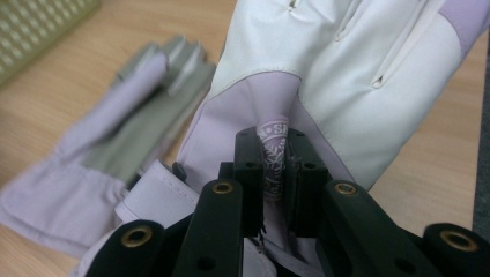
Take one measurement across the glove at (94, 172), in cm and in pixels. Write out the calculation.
Physical size ~ 22.2 cm
Edge pixels: (30, 238), (204, 63)
Apparent size = sqrt((204 - 30)**2 + (238 - 63)**2) = 247 px
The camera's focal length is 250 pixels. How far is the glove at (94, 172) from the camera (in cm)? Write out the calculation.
Distance = focal length * physical size / apparent size = 250 * 22.2 / 247 = 22.5 cm
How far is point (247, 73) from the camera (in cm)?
10.2
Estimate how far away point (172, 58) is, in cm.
28.6
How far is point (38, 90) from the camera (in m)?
0.324
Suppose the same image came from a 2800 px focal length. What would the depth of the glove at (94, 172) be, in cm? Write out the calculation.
Distance = focal length * physical size / apparent size = 2800 * 22.2 / 247 = 251.7 cm
